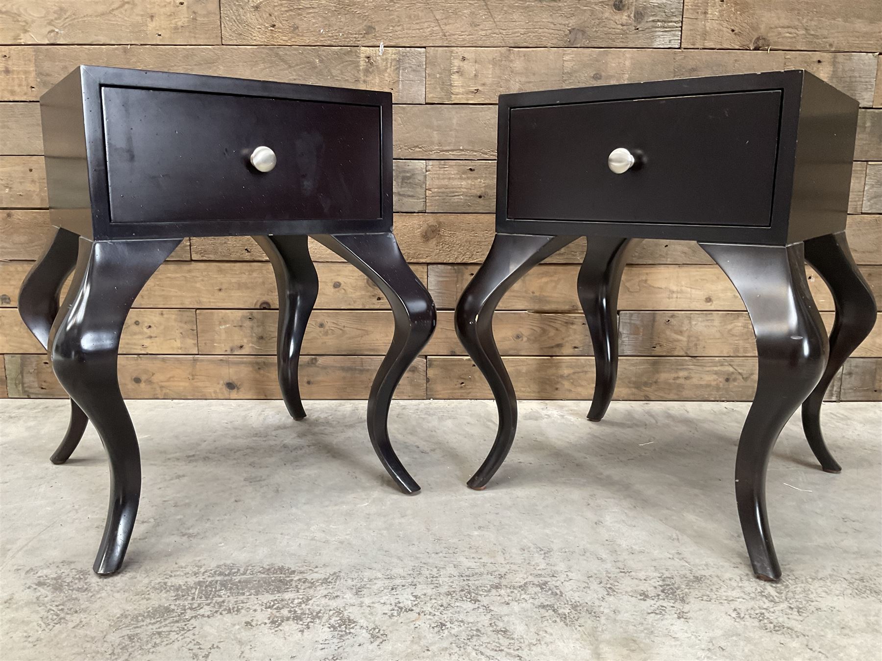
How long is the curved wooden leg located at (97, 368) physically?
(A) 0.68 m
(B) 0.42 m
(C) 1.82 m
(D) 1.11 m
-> (B)
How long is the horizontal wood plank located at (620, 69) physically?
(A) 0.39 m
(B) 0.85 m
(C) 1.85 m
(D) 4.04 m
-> (B)
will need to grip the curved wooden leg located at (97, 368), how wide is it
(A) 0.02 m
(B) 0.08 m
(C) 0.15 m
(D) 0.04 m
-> (B)
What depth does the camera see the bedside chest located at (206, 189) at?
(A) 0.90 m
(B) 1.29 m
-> (B)
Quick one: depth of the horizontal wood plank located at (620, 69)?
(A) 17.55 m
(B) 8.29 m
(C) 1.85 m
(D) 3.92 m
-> (C)
